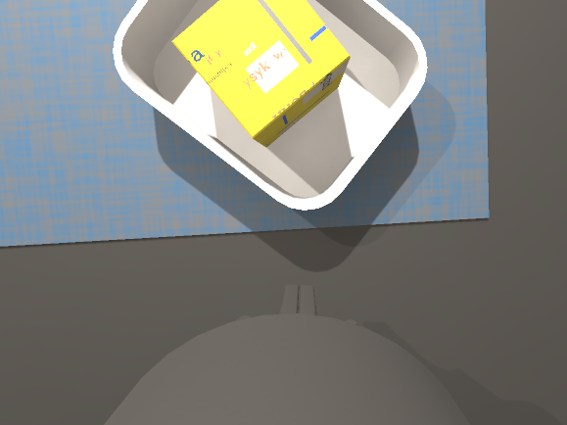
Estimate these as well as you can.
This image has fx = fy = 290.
* **sideways alignment to the box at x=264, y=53:** Left: 18 mm.
* **shift to point the gripper at the tray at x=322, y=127:** Right: 16 mm, up: 102 mm.
* **the point at x=474, y=52 offset from fingertips:** Right: 127 mm, up: 157 mm, forward: 57 mm.
* **tool-frame move to the point at x=519, y=421:** Right: 174 mm, down: 129 mm, forward: 62 mm.
* **remaining stroke from the jaw tips to the tray:** 54 mm.
* **range to the point at x=489, y=165 from gripper tips:** 171 mm.
